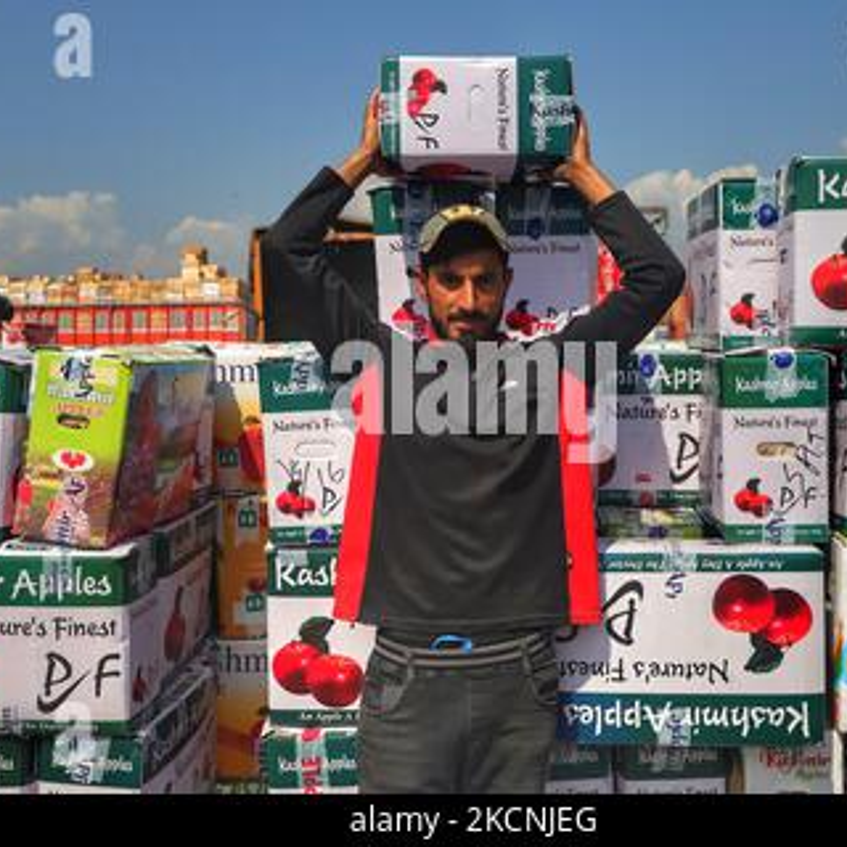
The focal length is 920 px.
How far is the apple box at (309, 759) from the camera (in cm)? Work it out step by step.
Opposite edges: (260, 759), (356, 759)
Physical size: about 34.4 cm
Apparent size = 356 - 260 = 96 px
Depth = focal length * physical size / apparent size = 920 * 34.4 / 96 = 329.7 cm
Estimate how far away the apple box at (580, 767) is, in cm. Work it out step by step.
Opposite edges: (548, 772), (613, 772)
Physical size: about 23.2 cm
Apparent size = 613 - 548 = 65 px
Depth = focal length * physical size / apparent size = 920 * 23.2 / 65 = 328.4 cm
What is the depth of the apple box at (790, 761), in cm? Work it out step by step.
Opposite edges: (737, 763), (844, 763)
Physical size: about 38.3 cm
Apparent size = 844 - 737 = 107 px
Depth = focal length * physical size / apparent size = 920 * 38.3 / 107 = 329.3 cm
